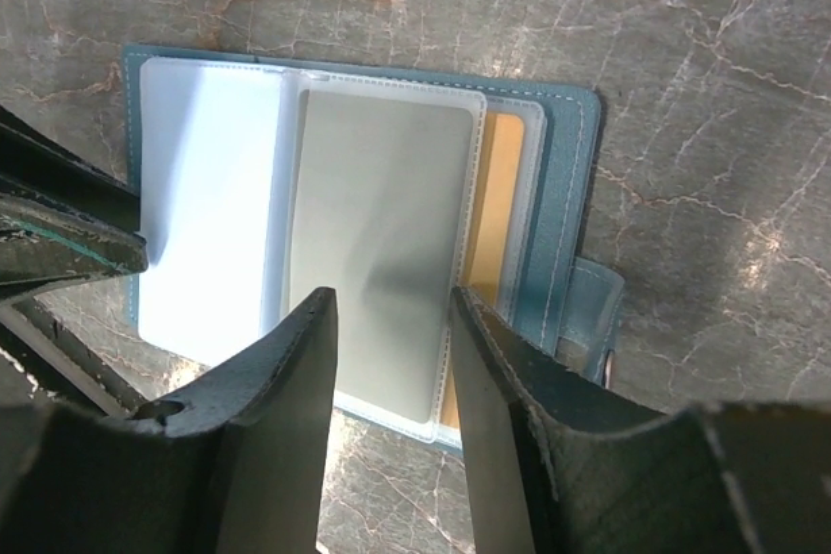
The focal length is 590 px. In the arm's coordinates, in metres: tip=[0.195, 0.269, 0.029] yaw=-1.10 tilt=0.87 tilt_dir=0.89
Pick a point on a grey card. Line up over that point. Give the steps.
Grey card: pixel (383, 224)
Where the gripper would land: (415, 288)
Offset right in the image ≈ -0.009 m
Offset up in the image ≈ 0.017 m
Image right, in the arm's axes = (cos(yaw), sin(yaw)) = (cos(-1.10), sin(-1.10)) = (0.454, -0.891)
Image up, in the arm's axes = (-sin(yaw), cos(yaw)) = (0.891, 0.454)
Move = offset right × image right + offset up × image up = -0.009 × (0.454, -0.891) + 0.017 × (0.891, 0.454) = (0.011, 0.016) m
Goal = tip + move = (0.195, 0.269) + (0.011, 0.016) = (0.206, 0.285) m
Distance to move = √(0.011² + 0.016²) = 0.019 m
Lined up to begin with (within 0.02 m)? 0.019 < 0.02, so yes
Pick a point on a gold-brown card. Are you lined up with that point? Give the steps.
Gold-brown card: pixel (495, 210)
Where the gripper would land: (415, 288)
Offset right in the image ≈ 0.022 m
Offset up in the image ≈ 0.023 m
Image right, in the arm's axes = (cos(yaw), sin(yaw)) = (cos(-1.10), sin(-1.10)) = (0.454, -0.891)
Image up, in the arm's axes = (-sin(yaw), cos(yaw)) = (0.891, 0.454)
Move = offset right × image right + offset up × image up = 0.022 × (0.454, -0.891) + 0.023 × (0.891, 0.454) = (0.030, -0.009) m
Goal = tip + move = (0.195, 0.269) + (0.030, -0.009) = (0.225, 0.260) m
Distance to move = √(0.030² + (-0.009)²) = 0.031 m
Lined up (within 0.02 m)? 0.031 ≥ 0.02, so no
